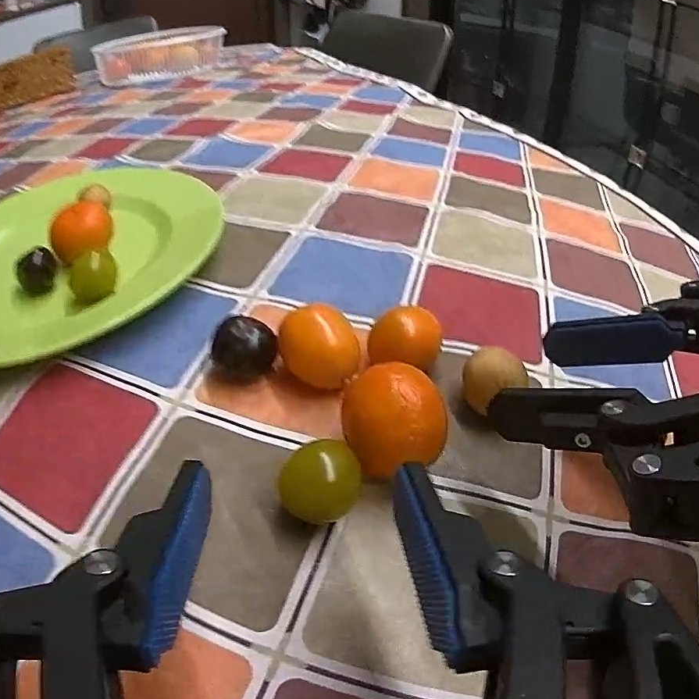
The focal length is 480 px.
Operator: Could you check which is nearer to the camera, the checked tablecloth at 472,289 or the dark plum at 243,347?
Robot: dark plum
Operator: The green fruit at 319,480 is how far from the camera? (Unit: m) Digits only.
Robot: 0.143
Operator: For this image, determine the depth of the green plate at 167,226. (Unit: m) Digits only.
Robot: 0.287
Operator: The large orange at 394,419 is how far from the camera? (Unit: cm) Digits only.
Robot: 14.8
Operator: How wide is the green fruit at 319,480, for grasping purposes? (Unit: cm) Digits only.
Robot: 2.8
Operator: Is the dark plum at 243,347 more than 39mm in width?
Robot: nope
